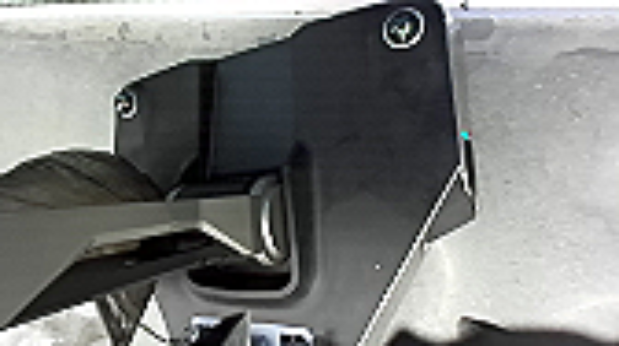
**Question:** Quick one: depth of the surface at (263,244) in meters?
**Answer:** ~0.409 metres.

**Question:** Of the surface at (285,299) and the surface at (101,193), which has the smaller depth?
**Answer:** The surface at (101,193).

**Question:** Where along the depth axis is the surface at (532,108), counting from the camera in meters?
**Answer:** ~0.648 metres.

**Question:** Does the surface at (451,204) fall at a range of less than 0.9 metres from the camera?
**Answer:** Yes.

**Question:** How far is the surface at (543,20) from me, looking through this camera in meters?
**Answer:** ~0.635 metres.

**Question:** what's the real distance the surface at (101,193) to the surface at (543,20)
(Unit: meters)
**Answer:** ~0.794 metres.

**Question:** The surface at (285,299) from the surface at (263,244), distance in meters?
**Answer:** ~0.109 metres.

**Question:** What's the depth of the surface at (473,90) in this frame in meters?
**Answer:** ~0.679 metres.

